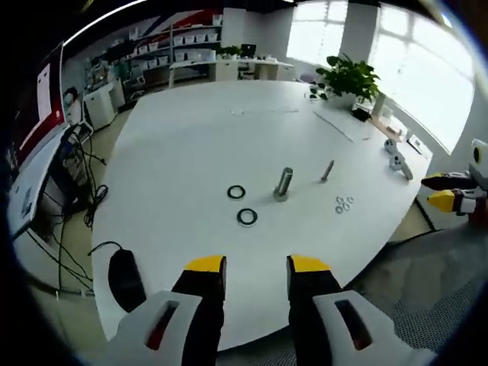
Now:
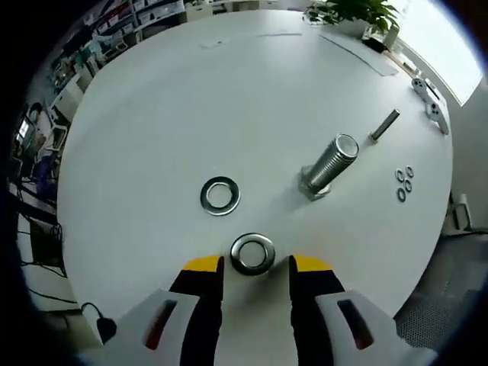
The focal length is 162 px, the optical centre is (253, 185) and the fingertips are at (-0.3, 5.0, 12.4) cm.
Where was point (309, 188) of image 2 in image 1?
[277, 194]
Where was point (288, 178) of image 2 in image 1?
[270, 190]
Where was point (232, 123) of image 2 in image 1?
[246, 164]
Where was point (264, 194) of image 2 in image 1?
[256, 195]
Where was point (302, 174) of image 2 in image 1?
[275, 189]
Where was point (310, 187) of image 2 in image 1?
[278, 194]
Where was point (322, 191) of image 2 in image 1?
[284, 196]
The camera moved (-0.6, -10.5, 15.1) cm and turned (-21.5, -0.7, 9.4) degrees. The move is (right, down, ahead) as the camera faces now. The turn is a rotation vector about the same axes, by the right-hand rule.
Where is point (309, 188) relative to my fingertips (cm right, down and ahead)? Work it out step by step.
Same point in image 1: (277, 194)
Lens distortion: small
Without the rotation = (277, 194) rotated by (21.5, 0.7, -9.4) degrees = (276, 127)
Parallax in y = 127 - 188 = -61 px
Pixels from centre = 127 - 185 = -58 px
Depth = (focal length * move down - pixels from centre * move ahead) / parallax = (162 * (-10.5) - (-58) * 15.1) / (-61) = (-1701 - (-875.8)) / (-61) = -825.2 / (-61) = 13.5 cm
Right of the camera = (x - centre x) * depth / focal length = (309 - 253) * 13.5 / 162 = 4.7 cm
Down from the camera = (y - centre y) * depth / focal length = (188 - 185) * 13.5 / 162 = 0.2 cm
Offset = (right, down, depth) - fingertips = (4.7, 0.2, 13.5) - (-0.3, 5.0, 12.4) = (5.0, -4.8, 1.1) cm
Between the fingers? no
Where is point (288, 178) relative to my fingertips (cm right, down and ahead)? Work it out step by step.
Same point in image 1: (270, 190)
Lens distortion: small
Without the rotation = (270, 190) rotated by (21.5, 0.7, -9.4) degrees = (269, 124)
Parallax in y = 124 - 178 = -54 px
Pixels from centre = 124 - 185 = -61 px
Depth = (focal length * move down - pixels from centre * move ahead) / parallax = (162 * (-10.5) - (-61) * 15.1) / (-54) = (-1701 - (-921.1)) / (-54) = -779.9 / (-54) = 14.4 cm
Right of the camera = (x - centre x) * depth / focal length = (288 - 253) * 14.4 / 162 = 3.1 cm
Down from the camera = (y - centre y) * depth / focal length = (178 - 185) * 14.4 / 162 = -0.6 cm
Offset = (right, down, depth) - fingertips = (3.1, -0.6, 14.4) - (-0.3, 5.0, 12.4) = (3.4, -5.6, 2.0) cm
Between the fingers? no
